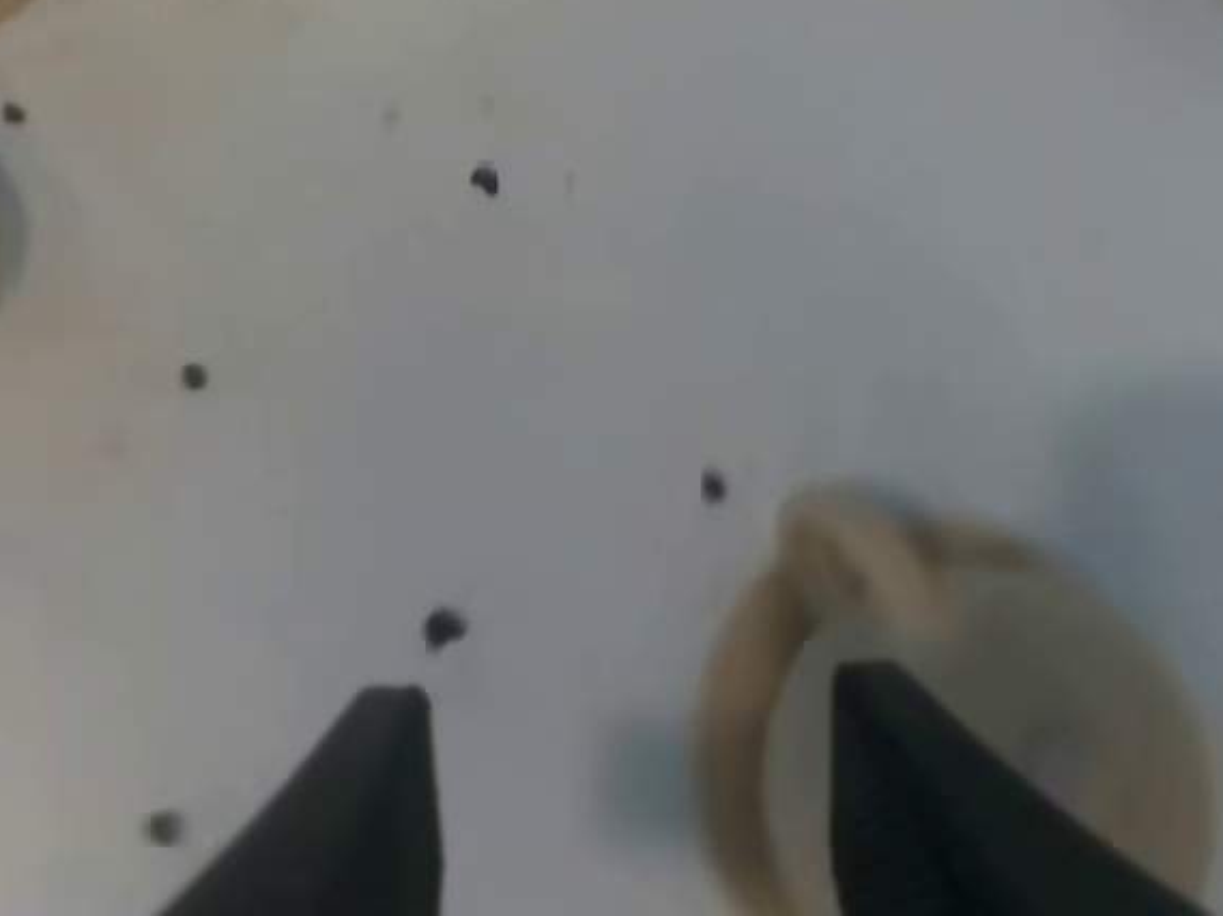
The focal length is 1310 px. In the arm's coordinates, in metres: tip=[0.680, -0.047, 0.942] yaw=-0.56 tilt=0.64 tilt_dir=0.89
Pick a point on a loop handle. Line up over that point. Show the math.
Loop handle: at (843, 527)
Going straight down, the gripper lands at: (475, 720)
Gap right in the image: about 0.083 m
Gap up in the image: about 0.044 m
Image right, in the arm's axes = (cos(yaw), sin(yaw)) = (cos(-0.56), sin(-0.56)) = (0.847, -0.531)
Image up, in the arm's axes = (-sin(yaw), cos(yaw)) = (0.531, 0.847)
Move = gap right * image right + gap up * image up = 0.083 * (0.847, -0.531) + 0.044 * (0.531, 0.847) = (0.094, -0.007) m
Goal = tip + move = (0.680, -0.047) + (0.094, -0.007) = (0.774, -0.054) m
Distance to move = sqrt(0.094^2 + (-0.007)^2) = 0.094 m
Lined up already (within 0.02 m)? 0.094 >= 0.02, so no
